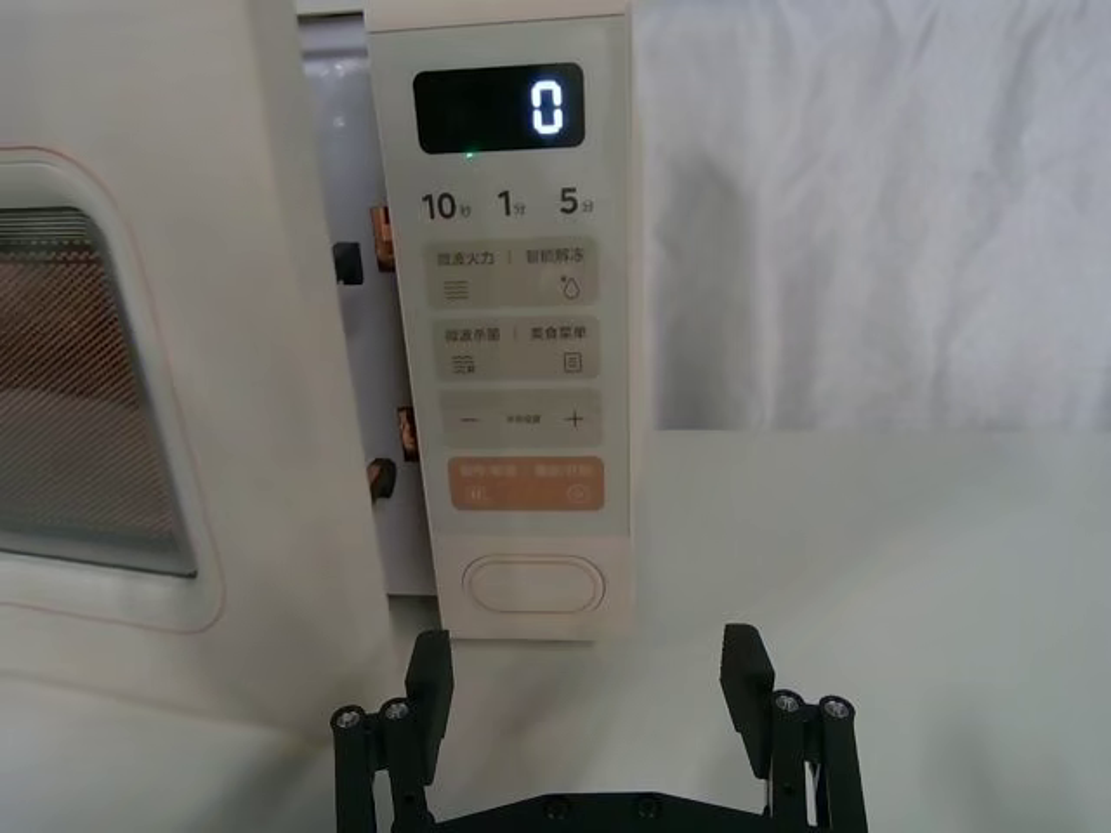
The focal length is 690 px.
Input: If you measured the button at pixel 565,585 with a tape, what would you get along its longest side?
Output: about 57 mm
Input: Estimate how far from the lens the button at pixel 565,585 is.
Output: about 277 mm
